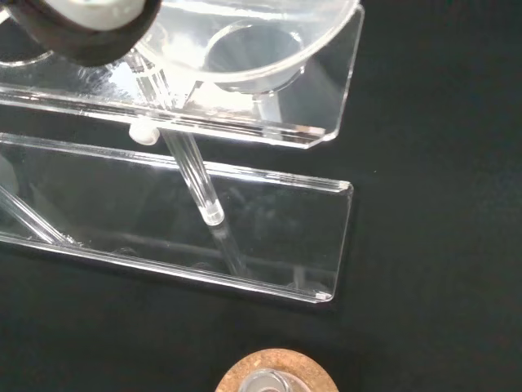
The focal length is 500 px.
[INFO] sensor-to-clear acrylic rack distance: 0.389m
